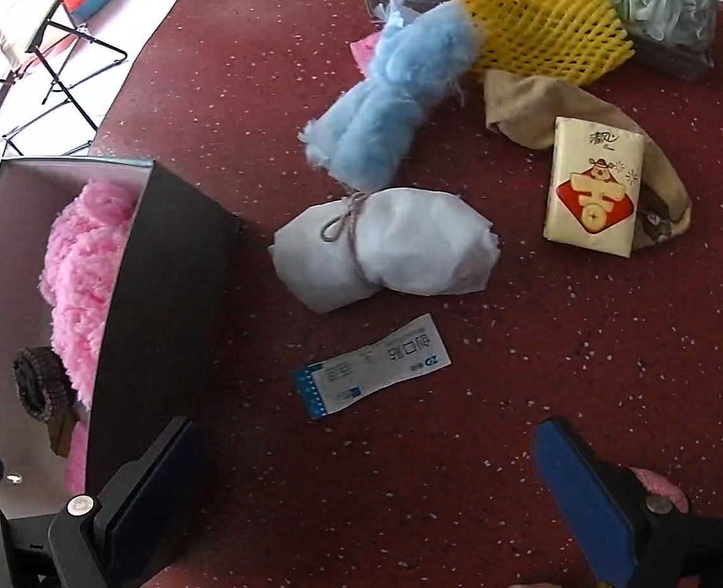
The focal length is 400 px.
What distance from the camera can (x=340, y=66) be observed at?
0.26 meters

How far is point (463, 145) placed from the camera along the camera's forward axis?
0.23 m

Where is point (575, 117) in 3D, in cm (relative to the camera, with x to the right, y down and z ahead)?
(12.4, -10.4, 18.9)

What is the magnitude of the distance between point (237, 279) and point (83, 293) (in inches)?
3.97

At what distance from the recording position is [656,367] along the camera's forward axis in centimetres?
19.2

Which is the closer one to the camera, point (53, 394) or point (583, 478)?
point (583, 478)

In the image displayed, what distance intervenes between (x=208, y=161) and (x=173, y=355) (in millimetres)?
146

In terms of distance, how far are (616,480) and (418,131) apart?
0.745ft

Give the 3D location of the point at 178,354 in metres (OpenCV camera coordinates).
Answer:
(-0.109, 0.035, 0.216)

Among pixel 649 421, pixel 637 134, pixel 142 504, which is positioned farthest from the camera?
pixel 649 421

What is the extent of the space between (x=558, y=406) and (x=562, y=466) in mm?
134

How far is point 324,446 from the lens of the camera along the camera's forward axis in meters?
0.22

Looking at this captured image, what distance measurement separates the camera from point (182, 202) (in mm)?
189

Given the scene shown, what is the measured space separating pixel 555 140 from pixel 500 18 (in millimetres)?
103

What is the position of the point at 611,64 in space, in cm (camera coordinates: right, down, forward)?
(16.7, -15.7, 19.4)

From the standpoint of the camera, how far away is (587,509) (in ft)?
0.23

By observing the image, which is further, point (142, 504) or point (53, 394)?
point (53, 394)

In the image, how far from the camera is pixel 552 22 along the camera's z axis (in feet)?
0.66

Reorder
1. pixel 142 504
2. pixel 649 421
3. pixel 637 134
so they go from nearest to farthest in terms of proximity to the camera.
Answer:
pixel 142 504
pixel 637 134
pixel 649 421

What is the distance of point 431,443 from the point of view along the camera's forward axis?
212 mm

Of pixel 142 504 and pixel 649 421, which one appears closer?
pixel 142 504

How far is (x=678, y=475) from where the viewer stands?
0.18 m

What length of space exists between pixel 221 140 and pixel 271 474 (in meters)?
0.24
